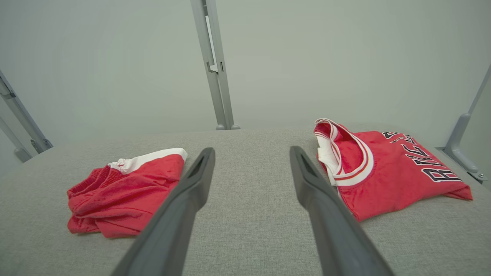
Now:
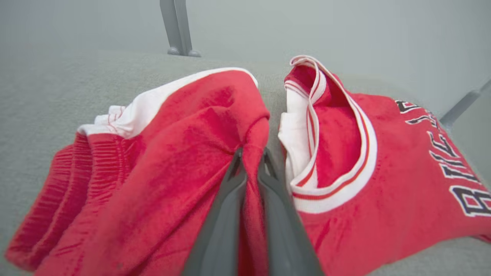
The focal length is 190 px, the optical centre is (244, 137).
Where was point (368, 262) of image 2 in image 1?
[381, 205]
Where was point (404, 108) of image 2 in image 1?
[388, 135]
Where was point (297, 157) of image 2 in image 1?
[332, 167]
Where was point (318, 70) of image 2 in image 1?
[331, 124]
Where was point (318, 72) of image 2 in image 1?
[331, 125]
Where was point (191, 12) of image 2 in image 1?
[233, 101]
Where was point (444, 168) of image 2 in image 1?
[415, 160]
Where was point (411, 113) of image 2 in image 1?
[393, 137]
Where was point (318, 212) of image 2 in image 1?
[348, 185]
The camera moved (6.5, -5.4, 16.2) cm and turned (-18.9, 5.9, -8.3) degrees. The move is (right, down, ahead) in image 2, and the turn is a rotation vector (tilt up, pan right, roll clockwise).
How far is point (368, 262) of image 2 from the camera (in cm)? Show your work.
Match in image 1: (381, 205)
Lens distortion: small
With the camera's turn undone = (381, 205) rotated by (18.9, -5.9, 8.3) degrees = (340, 153)
Disparity in y = 153 − 262 = -109 px
Pixels from centre = 153 − 137 = 16 px
Depth = (focal length × move down − pixels from centre × move ahead) / disparity = (190 × (-5.4) − 16 × 16.2) / (-109) = (-1026 − 259.2) / (-109) = -1285.2 / (-109) = 11.8 cm
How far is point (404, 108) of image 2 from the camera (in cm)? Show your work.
Match in image 1: (388, 135)
Lens distortion: small
With the camera's turn undone = (388, 135) rotated by (18.9, -5.9, 8.3) degrees = (368, 92)
Disparity in x = 368 − 404 = -36 px
Pixels from centre = 368 − 244 = 124 px
Depth = (focal length × move right − pixels from centre × move ahead) / disparity = (190 × 6.5 − 124 × 16.2) / (-36) = (1235 − 2008.8) / (-36) = -773.8 / (-36) = 21.5 cm
